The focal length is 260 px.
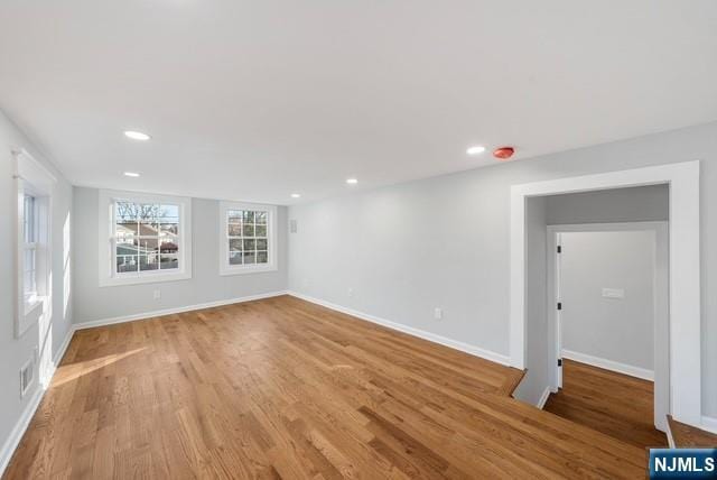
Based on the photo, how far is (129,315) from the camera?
4531mm

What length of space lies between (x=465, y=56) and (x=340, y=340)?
11.2ft

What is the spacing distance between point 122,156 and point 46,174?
65 cm

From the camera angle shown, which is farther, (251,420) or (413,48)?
(251,420)

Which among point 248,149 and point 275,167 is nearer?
point 248,149

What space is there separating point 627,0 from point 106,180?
208 inches

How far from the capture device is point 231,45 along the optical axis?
1137 mm

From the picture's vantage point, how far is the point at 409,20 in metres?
1.02

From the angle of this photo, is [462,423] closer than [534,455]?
No

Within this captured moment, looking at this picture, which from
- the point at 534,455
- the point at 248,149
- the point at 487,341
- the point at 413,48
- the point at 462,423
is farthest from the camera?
the point at 487,341

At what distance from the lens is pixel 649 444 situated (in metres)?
2.57

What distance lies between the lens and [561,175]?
8.44 ft

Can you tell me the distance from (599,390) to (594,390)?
7 cm

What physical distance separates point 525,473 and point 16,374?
11.6 ft

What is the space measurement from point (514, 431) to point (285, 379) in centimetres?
203

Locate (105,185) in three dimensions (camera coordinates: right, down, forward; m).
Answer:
(-3.94, -0.85, 4.09)

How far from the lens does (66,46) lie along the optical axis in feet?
3.72

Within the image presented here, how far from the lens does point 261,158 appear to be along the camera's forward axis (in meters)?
2.75

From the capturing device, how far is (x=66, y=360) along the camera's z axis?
306cm

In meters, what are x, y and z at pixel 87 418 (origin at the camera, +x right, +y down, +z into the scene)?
(-2.13, 1.41, 2.07)

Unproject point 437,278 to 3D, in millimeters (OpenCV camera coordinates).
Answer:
(1070, 524, 3559)

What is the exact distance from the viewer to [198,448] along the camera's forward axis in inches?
69.9

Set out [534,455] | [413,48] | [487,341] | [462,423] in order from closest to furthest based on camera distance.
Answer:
[413,48] → [534,455] → [462,423] → [487,341]
